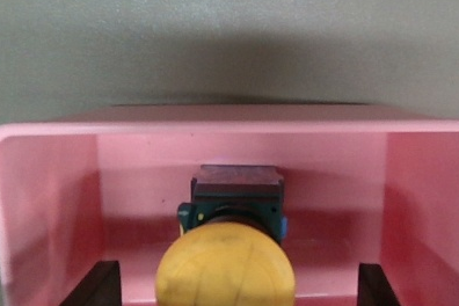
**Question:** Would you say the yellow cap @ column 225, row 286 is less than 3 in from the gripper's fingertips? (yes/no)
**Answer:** Yes

